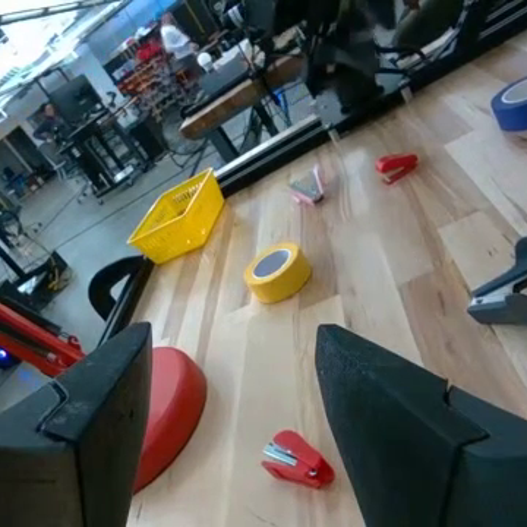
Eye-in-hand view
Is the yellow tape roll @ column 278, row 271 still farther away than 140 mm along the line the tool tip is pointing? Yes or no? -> Yes.
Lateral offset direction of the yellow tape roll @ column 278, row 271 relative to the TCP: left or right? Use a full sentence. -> The side of the gripper that the yellow tape roll @ column 278, row 271 is on is the right.
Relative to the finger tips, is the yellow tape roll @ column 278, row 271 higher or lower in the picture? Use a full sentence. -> The yellow tape roll @ column 278, row 271 is higher in the picture.
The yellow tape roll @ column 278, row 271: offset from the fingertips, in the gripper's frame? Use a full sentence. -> Using the gripper's own axes, the move from the fingertips to the yellow tape roll @ column 278, row 271 is 59 mm right, 96 mm down and 313 mm forward.
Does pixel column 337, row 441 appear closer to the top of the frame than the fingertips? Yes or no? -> No.
